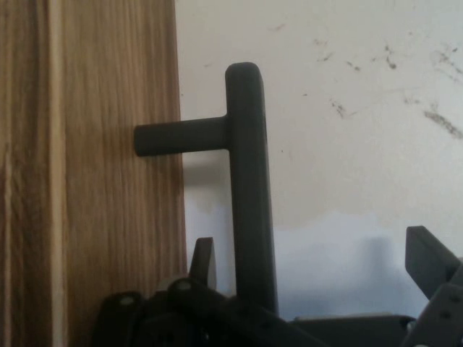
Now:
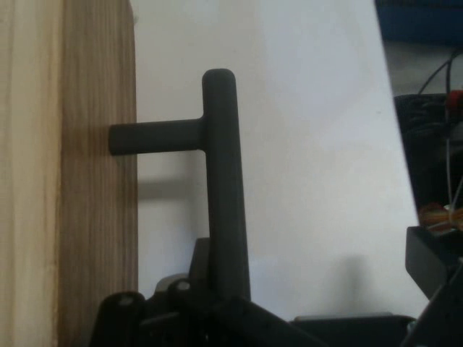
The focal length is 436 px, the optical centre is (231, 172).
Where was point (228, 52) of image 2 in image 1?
out of view
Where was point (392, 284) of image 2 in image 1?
out of view
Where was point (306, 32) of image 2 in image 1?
out of view
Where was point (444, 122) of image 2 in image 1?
out of view
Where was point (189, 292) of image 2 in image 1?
on the gripper
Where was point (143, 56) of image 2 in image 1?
out of view
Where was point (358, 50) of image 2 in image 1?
out of view
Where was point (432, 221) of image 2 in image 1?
out of view
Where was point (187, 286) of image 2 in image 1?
on the gripper
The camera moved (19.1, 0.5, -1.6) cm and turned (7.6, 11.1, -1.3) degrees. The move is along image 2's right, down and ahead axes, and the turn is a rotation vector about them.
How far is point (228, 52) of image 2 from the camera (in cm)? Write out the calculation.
Same point in image 1: out of view, so can't triangulate
Depth ≈ 27.3 cm
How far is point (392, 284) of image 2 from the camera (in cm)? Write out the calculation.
Same point in image 1: out of view, so can't triangulate
Depth ≈ 23.7 cm
